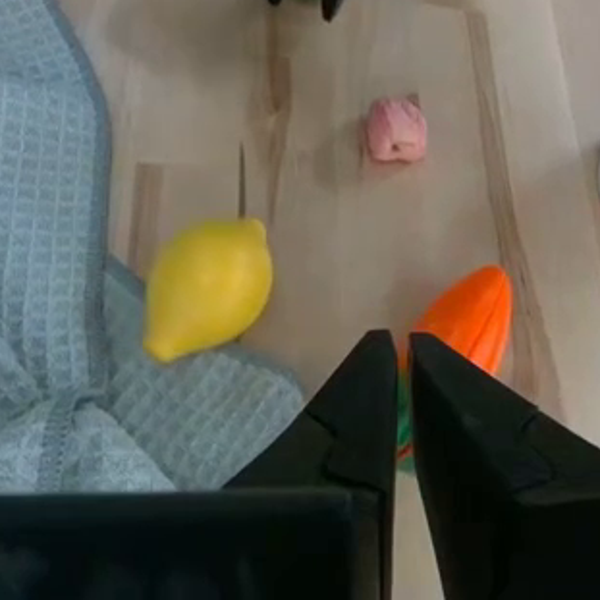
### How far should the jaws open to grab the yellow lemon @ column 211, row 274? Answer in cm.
About 4.3 cm

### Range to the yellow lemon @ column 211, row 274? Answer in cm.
About 22.1 cm

